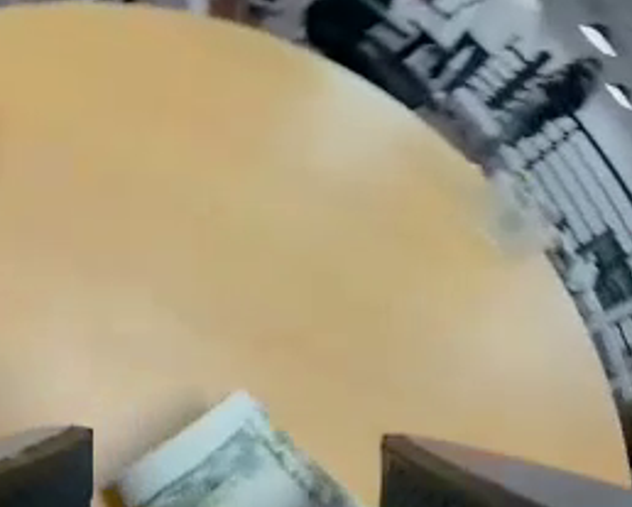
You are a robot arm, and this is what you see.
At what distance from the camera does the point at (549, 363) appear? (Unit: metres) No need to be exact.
0.41 metres

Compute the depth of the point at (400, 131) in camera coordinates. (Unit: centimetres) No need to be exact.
47 centimetres

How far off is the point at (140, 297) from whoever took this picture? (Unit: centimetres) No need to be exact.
16 centimetres

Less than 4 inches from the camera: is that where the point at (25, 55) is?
no

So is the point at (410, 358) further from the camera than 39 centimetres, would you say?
no

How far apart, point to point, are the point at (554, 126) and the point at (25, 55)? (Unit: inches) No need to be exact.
181 inches

